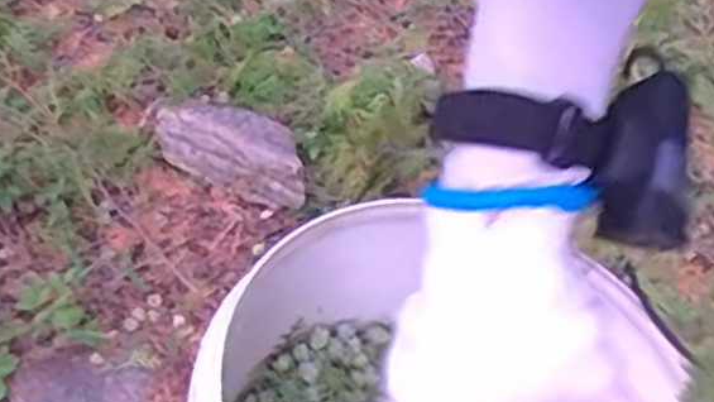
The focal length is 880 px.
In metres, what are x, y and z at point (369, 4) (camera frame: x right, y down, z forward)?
(0.019, -0.304, 1.360)

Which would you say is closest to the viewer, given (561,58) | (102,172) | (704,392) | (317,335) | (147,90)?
(561,58)

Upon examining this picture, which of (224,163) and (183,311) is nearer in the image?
(183,311)

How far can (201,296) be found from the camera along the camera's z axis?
36.32 inches

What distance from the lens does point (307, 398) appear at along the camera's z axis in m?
0.62

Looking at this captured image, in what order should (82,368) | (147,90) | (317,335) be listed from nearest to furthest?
(317,335), (82,368), (147,90)

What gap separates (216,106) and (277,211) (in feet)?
0.57

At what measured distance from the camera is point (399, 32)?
132.2cm

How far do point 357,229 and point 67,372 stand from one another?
403 mm

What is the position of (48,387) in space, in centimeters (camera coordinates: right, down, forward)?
(-29.2, 17.6, 81.6)

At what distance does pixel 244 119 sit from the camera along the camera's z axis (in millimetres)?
1071

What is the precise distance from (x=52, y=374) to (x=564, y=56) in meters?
0.65

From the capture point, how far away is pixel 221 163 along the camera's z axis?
1.01 m

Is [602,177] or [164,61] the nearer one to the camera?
[602,177]

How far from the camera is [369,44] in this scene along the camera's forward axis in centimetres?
128.0

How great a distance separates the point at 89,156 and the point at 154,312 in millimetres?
207

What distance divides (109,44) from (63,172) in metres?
0.28

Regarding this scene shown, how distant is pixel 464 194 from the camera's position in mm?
347

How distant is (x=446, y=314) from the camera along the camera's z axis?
0.37 m

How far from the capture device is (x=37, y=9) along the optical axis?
1156 millimetres

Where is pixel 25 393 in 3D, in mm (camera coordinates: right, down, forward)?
(-309, 180, 804)

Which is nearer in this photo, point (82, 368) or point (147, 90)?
point (82, 368)

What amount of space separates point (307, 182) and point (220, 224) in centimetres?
12.0
